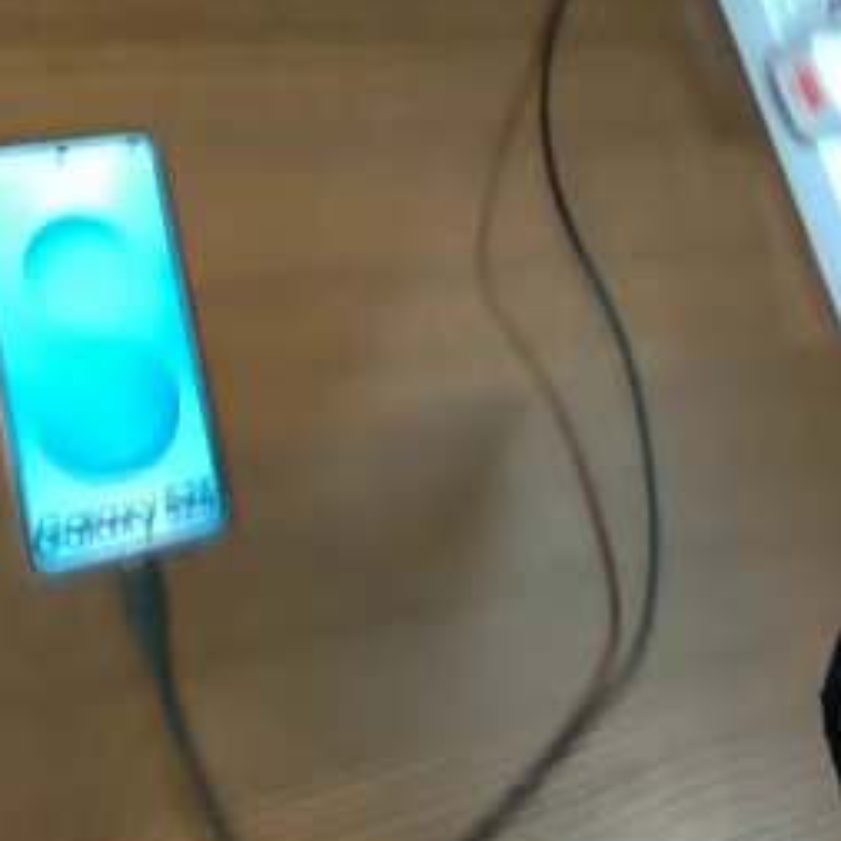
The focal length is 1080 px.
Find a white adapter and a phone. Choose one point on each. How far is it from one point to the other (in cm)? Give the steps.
White adapter: pixel (839, 154), depth ≈ 51.6 cm
Phone: pixel (88, 314), depth ≈ 37.9 cm
Gap in the image plane ≈ 33.9 cm
Depth gap = 51.6 − 37.9 = 13.7 cm
Total distance = √(gap in the image plane² + depth gap²) = √(33.9² + 13.7²) = 36.6 cm
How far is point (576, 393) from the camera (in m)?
0.461
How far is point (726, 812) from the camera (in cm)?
45.0
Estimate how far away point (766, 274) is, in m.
0.516
